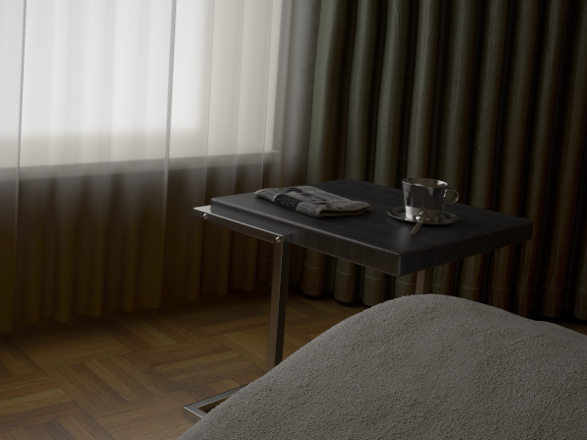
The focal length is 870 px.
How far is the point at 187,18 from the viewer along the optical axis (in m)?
2.52

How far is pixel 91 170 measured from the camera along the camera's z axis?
7.96 feet

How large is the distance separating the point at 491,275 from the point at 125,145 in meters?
1.23

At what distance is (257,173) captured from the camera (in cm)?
276

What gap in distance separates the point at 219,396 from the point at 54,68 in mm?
963

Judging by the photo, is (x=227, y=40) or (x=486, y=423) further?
(x=227, y=40)

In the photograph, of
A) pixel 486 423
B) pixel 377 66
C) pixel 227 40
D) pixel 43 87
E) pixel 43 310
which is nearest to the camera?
pixel 486 423

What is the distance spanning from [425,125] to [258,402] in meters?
1.65

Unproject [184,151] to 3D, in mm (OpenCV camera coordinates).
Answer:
(-330, -208, 2623)

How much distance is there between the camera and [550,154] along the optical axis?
278cm

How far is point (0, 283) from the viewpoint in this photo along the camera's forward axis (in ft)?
7.58

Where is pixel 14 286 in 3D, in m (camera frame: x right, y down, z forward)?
(-0.76, 0.18, 2.34)

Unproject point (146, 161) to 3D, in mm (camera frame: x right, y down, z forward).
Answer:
(-429, -168, 2513)

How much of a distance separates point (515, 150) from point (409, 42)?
46 cm

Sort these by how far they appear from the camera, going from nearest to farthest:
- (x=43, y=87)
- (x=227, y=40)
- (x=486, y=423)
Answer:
(x=486, y=423), (x=43, y=87), (x=227, y=40)

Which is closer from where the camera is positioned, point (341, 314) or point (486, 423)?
point (486, 423)

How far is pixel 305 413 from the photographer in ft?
3.86

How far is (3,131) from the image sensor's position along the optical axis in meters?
2.21

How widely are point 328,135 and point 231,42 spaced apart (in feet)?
1.46

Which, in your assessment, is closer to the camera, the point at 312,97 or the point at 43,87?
the point at 43,87

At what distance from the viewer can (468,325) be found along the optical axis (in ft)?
4.29

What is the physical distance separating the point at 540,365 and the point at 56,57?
159cm

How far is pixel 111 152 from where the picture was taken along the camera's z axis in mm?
2450
